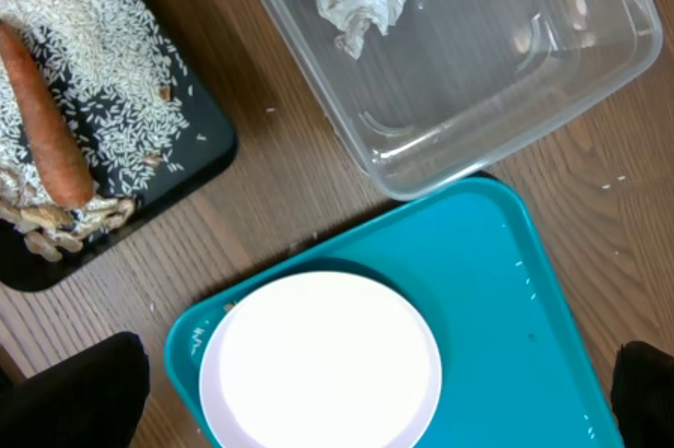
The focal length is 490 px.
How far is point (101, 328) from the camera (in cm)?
36.6
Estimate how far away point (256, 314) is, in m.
0.362
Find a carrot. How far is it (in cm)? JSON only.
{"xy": [57, 155], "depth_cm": 31.1}
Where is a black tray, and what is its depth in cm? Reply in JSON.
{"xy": [24, 271], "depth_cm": 33.6}
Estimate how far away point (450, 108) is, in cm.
37.0
